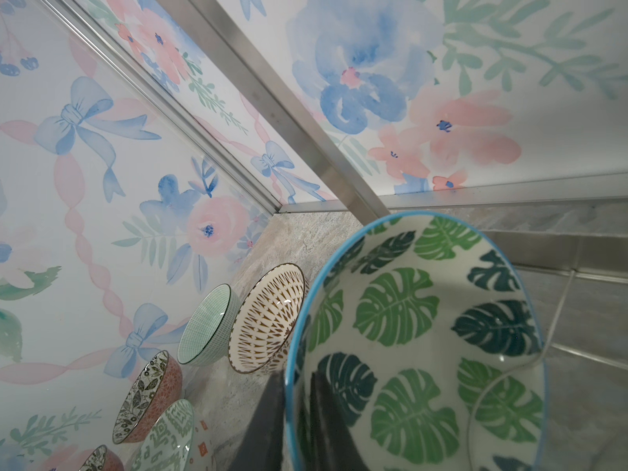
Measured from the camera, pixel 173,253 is 0.545 metres away.
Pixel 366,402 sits 0.121 metres from the camera.
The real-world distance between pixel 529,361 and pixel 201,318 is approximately 0.401 metres.
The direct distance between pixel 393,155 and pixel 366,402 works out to 0.260 metres.
